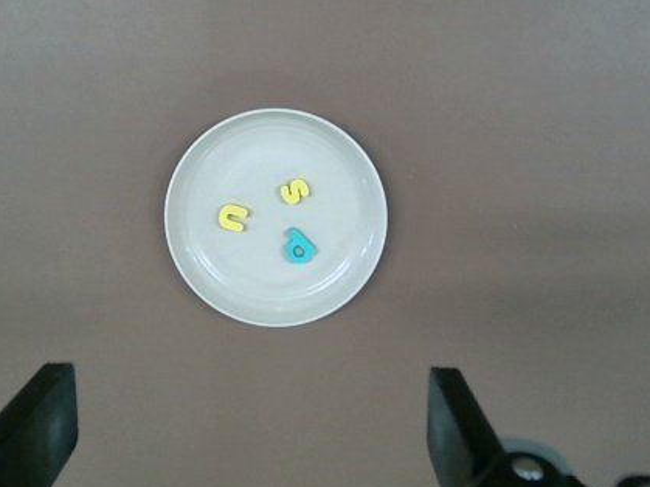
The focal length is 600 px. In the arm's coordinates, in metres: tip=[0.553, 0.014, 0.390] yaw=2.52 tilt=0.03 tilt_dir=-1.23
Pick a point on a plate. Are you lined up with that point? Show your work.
Plate: pixel (273, 197)
Going straight down, the gripper lands at: (293, 186)
Error right in the image ~ -0.017 m
Error up in the image ~ -0.010 m
Image right, in the arm's axes = (cos(yaw), sin(yaw)) = (cos(2.52), sin(2.52)) = (-0.813, 0.582)
Image up, in the arm's axes = (-sin(yaw), cos(yaw)) = (-0.582, -0.813)
Move = error right * image right + error up * image up = -0.017 * (-0.813, 0.582) + (-0.010) * (-0.582, -0.813) = (0.020, -0.002) m
New position = tip + move = (0.553, 0.014) + (0.020, -0.002) = (0.573, 0.012) m
Length of the move = sqrt(0.020**2 + (-0.002)**2) = 0.02010 m
Lined up (within 0.02 m)? 0.02010 >= 0.02, so no
